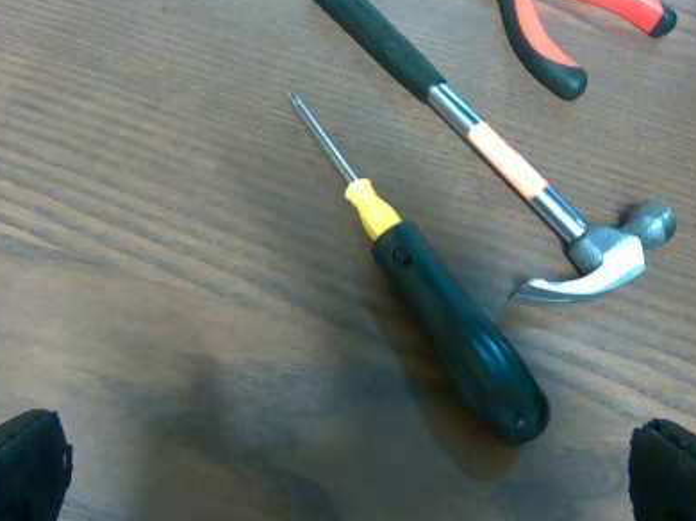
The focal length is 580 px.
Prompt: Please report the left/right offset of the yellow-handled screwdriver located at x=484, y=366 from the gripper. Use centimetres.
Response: Right by 3.9 cm.

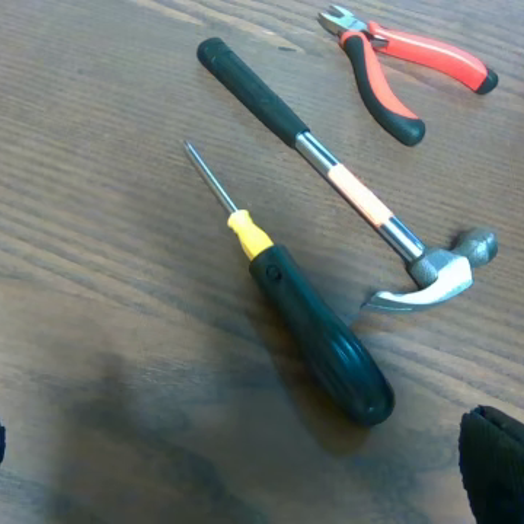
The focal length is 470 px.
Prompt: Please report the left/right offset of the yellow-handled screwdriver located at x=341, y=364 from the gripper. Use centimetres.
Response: Right by 3.9 cm.

